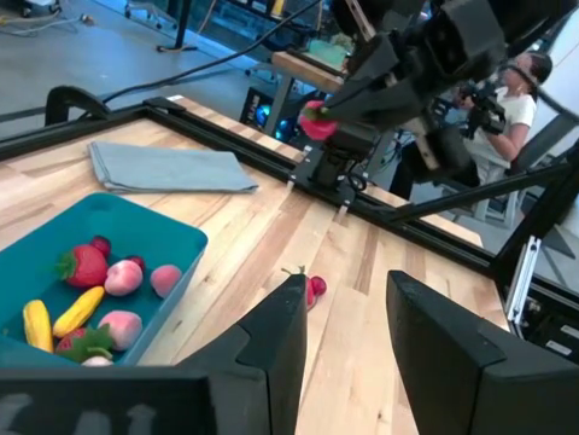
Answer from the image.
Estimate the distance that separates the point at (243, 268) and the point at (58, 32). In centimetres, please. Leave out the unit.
421.7
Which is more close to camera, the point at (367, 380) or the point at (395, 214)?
point at (367, 380)
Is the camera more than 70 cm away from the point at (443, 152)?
No.
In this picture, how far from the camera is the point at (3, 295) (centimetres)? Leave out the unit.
31.6
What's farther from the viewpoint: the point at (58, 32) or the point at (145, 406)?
point at (58, 32)
